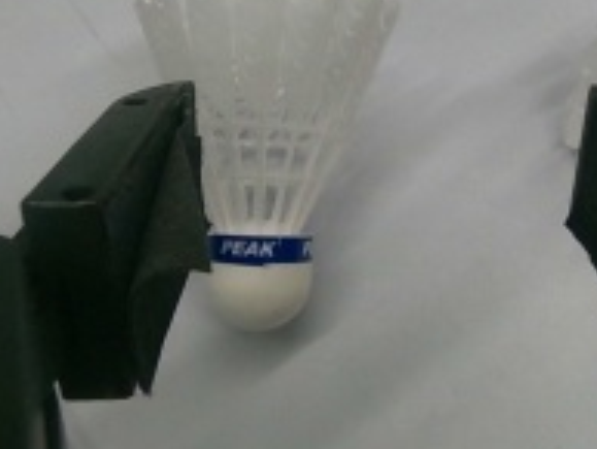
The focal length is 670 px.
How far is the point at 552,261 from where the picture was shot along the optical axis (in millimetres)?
174

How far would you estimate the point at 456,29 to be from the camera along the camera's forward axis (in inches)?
7.54

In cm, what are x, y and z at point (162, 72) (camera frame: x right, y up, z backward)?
(-3.0, 3.4, -15.2)

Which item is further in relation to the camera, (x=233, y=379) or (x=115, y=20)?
(x=115, y=20)

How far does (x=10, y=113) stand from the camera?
0.19 metres

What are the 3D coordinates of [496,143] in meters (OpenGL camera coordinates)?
(0.056, 0.023, -0.183)

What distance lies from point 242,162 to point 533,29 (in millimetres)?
102

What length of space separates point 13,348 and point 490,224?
0.450 feet

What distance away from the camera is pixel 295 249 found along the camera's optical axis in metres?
0.15

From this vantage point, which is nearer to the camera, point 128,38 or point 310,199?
point 310,199

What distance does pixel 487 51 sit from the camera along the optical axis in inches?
7.47

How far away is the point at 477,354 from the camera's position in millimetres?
170

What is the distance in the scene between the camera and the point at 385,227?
7.02 inches

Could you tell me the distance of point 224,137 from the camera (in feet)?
0.48

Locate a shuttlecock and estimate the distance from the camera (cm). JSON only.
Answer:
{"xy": [264, 168], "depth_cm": 14.9}

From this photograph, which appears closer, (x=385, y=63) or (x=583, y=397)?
(x=583, y=397)
